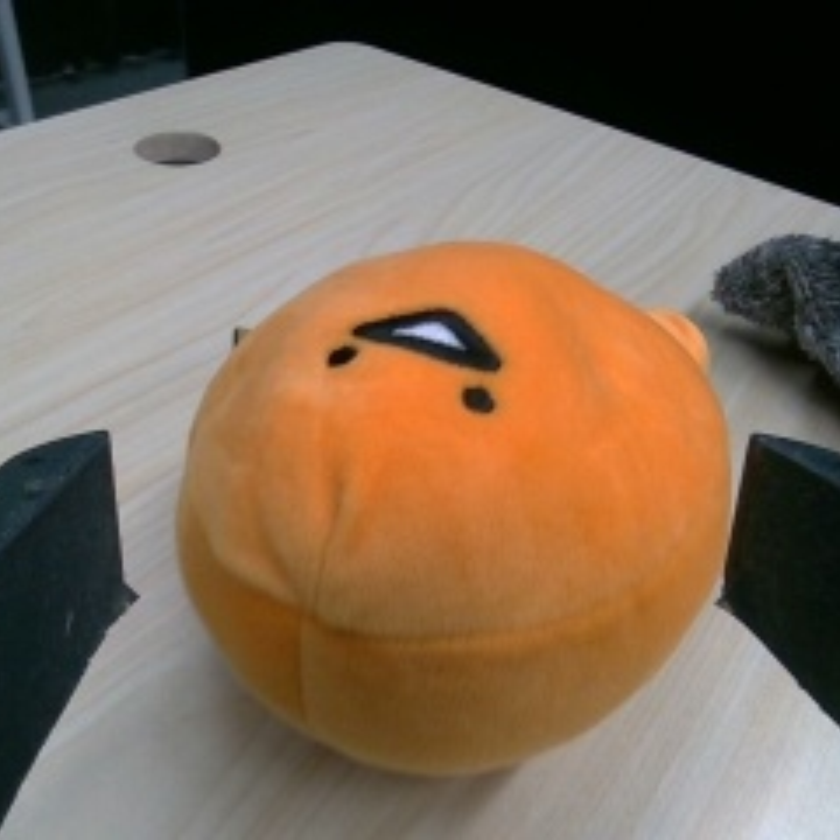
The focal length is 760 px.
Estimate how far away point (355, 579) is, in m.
0.12
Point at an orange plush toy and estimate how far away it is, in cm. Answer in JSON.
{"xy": [453, 509], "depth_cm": 12.5}
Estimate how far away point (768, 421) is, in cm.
30.0
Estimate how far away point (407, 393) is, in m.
0.13
